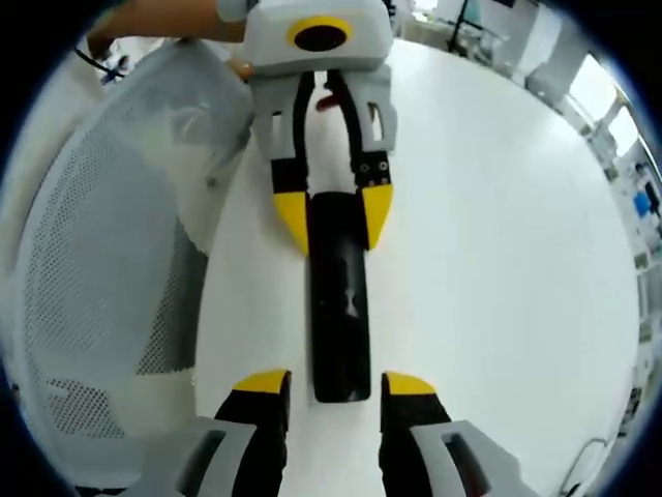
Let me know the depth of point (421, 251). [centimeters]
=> 16.7 cm.
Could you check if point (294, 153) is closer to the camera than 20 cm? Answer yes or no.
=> Yes.
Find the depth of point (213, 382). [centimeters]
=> 13.8 cm.
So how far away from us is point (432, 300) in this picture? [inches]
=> 6.1 in.
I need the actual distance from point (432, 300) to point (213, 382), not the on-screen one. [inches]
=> 7.3 in.
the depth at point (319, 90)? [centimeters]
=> 23.9 cm.
